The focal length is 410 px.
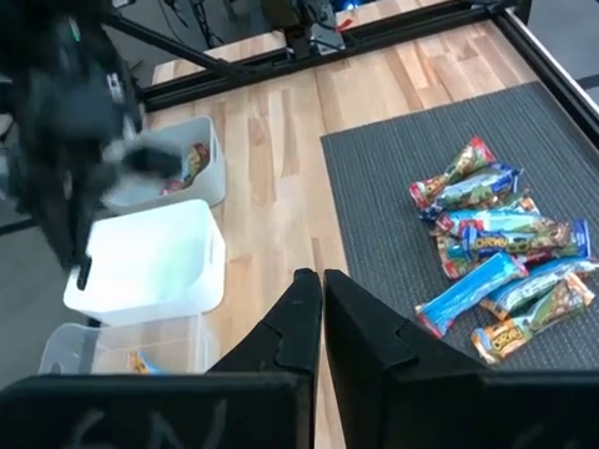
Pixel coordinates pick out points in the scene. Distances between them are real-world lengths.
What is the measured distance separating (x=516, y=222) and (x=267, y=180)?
366 millimetres

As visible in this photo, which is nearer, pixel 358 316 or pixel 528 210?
pixel 358 316

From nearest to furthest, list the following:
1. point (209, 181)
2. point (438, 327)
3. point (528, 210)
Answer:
point (438, 327) → point (528, 210) → point (209, 181)

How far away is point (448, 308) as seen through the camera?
45.3cm

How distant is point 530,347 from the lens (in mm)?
431

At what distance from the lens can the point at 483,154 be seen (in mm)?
574

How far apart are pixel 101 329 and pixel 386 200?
444 mm

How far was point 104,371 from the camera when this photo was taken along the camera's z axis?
532mm

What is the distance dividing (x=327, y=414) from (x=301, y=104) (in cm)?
54.3

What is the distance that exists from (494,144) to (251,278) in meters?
0.404

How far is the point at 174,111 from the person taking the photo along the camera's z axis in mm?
855

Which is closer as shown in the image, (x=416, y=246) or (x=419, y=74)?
(x=416, y=246)

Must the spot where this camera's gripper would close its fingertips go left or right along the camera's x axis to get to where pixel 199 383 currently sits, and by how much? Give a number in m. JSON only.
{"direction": "left", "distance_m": 0.016}

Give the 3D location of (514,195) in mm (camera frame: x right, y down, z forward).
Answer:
(267, -37, 511)

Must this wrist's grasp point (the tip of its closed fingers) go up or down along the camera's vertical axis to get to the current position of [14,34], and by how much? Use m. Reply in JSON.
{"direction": "up", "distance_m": 0.154}

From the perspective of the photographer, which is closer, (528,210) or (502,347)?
(502,347)

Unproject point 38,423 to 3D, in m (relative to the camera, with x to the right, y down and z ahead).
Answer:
(-0.023, 0.017, 0.035)

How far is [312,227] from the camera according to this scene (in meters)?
0.592

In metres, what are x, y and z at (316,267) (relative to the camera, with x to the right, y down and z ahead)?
(0.022, 0.058, 0.550)

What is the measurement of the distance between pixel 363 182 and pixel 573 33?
79.29 inches

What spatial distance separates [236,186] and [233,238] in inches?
4.22

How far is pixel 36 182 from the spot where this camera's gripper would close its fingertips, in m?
0.270

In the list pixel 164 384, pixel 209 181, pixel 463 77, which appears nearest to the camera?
pixel 164 384

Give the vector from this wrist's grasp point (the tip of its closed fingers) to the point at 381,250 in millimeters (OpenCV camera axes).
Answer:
(100, 16, 432)

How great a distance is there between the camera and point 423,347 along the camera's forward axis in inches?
2.57

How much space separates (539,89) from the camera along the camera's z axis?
0.643 meters

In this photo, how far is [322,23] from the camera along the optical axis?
0.839 meters
